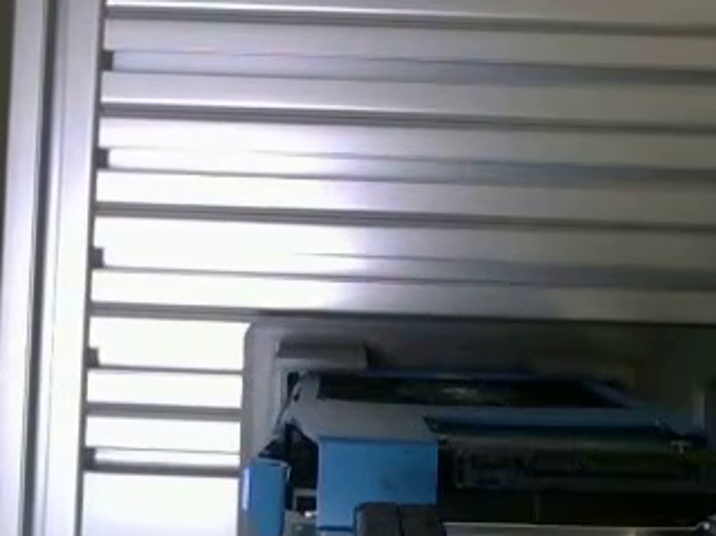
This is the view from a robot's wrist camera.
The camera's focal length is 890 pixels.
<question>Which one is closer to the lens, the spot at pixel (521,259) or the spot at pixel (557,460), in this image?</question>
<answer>The spot at pixel (557,460).</answer>
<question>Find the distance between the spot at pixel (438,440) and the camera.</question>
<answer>Roughly 0.208 m.</answer>
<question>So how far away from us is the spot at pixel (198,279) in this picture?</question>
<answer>Roughly 0.353 m.</answer>
